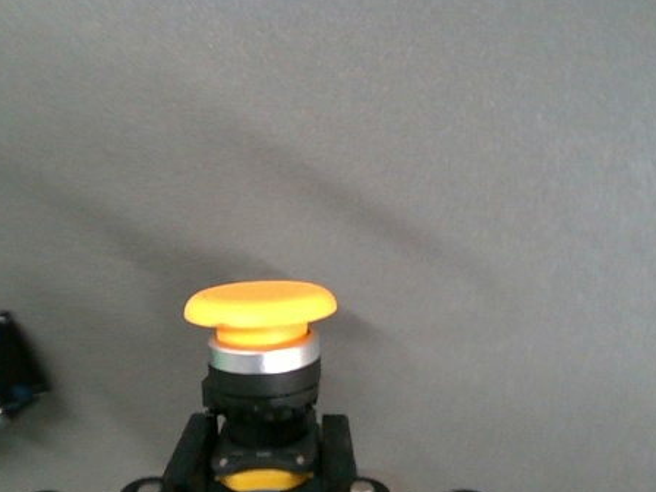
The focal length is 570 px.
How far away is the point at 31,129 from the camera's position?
0.597 feet

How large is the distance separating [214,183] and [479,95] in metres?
0.089

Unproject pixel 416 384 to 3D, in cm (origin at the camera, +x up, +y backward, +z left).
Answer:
(-4.7, -19.5, -3.0)

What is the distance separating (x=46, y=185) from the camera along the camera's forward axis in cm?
18.5

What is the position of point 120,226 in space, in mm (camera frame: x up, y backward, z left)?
(7, -187, 70)

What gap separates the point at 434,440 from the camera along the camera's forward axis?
0.649 feet

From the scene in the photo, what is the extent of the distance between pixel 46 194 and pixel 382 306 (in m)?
0.119

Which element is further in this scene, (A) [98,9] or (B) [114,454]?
(B) [114,454]

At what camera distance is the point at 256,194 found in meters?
0.185

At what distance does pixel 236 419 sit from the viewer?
0.139 meters

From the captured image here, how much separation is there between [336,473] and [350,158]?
9.8cm

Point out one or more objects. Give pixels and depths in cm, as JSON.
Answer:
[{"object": "yellow button", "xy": [262, 327], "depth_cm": 13.8}]

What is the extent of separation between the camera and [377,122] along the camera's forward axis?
183 millimetres

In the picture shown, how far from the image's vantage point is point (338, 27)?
0.179m

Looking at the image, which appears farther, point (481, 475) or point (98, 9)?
point (481, 475)

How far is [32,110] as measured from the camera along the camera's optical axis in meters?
0.181

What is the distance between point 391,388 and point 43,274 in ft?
0.413
